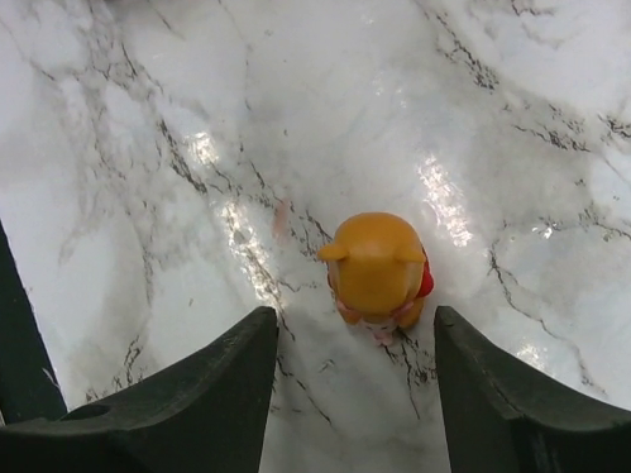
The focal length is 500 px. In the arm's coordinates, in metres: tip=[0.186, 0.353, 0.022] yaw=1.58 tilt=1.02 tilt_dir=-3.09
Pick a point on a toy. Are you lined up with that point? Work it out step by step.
Toy: at (379, 280)
Going straight down, the gripper lands at: (353, 319)
Gap right in the image ≈ 0.011 m
Gap up in the image ≈ 0.009 m
Image right, in the arm's axes = (cos(yaw), sin(yaw)) = (cos(1.58), sin(1.58)) = (-0.009, 1.000)
Image up, in the arm's axes = (-sin(yaw), cos(yaw)) = (-1.000, -0.009)
Move = gap right · image right + gap up · image up = 0.011 · (-0.009, 1.000) + 0.009 · (-1.000, -0.009) = (-0.009, 0.011) m
Goal = tip + move = (0.186, 0.353) + (-0.009, 0.011) = (0.177, 0.364) m
Length of the move = √((-0.009)² + 0.011²) = 0.014 m
Lined up (within 0.02 m)? 0.014 < 0.02, so yes
